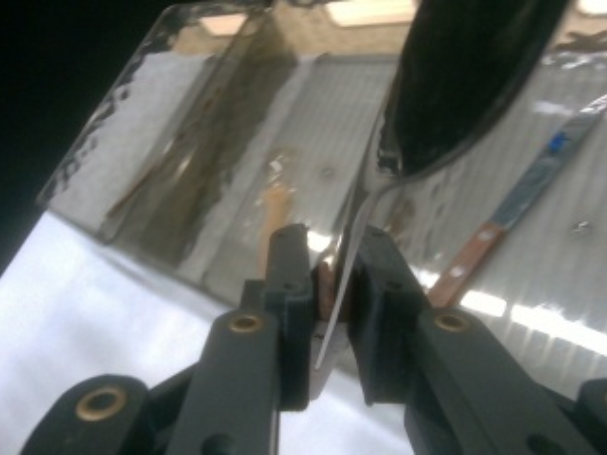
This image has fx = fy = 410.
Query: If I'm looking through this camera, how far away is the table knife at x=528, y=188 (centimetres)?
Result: Approximately 25.9 centimetres.
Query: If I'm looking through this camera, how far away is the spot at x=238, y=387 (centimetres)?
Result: Approximately 5.5 centimetres.
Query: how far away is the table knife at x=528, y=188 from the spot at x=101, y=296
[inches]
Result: Approximately 15.5 inches.
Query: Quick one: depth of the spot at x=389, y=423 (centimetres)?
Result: Approximately 24.3 centimetres.
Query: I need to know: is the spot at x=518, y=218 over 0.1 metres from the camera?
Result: Yes.
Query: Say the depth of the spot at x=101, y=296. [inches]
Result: Approximately 16.4 inches.
